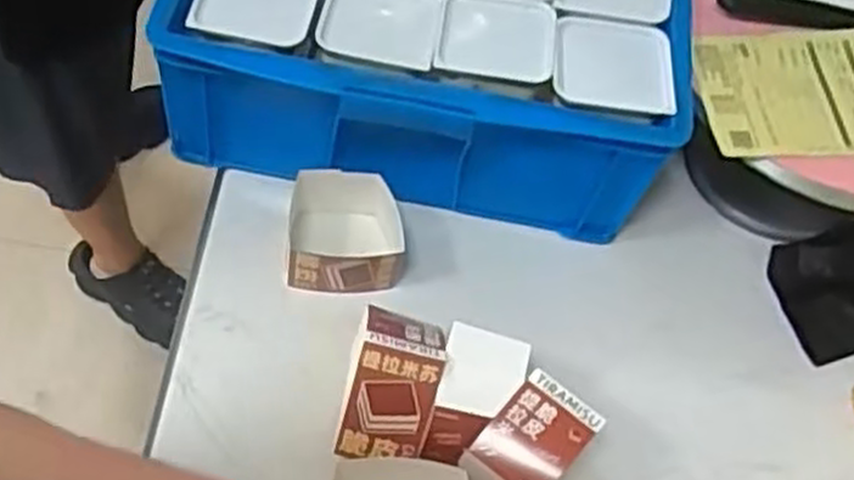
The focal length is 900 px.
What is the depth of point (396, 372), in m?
0.65
